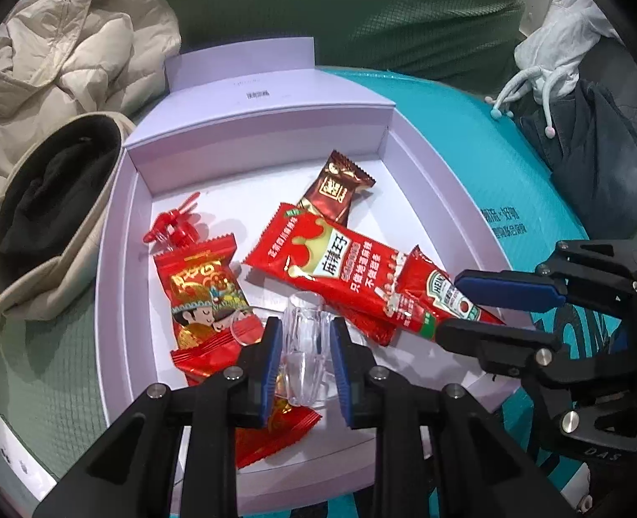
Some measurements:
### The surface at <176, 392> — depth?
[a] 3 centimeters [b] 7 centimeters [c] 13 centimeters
b

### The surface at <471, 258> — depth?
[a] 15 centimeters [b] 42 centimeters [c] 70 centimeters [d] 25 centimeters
a

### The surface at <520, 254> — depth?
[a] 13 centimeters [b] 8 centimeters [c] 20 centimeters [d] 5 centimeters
c

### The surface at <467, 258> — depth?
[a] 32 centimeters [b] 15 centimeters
b

